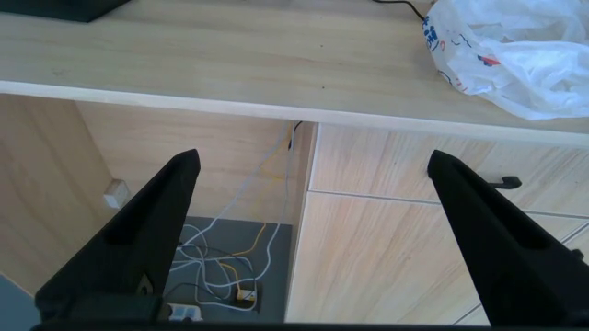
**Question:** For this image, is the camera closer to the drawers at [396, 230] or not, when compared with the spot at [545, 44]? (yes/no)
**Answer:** no

